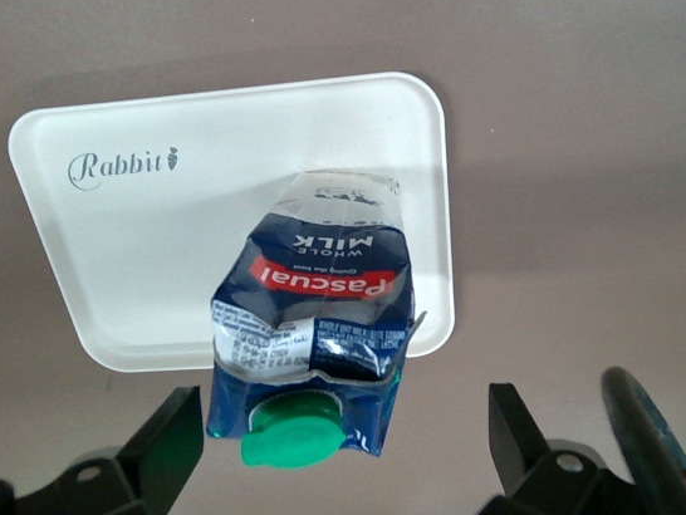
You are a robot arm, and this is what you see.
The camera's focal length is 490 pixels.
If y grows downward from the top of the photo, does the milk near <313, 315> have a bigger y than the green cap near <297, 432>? no
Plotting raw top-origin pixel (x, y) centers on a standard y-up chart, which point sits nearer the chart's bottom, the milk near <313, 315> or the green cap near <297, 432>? the milk
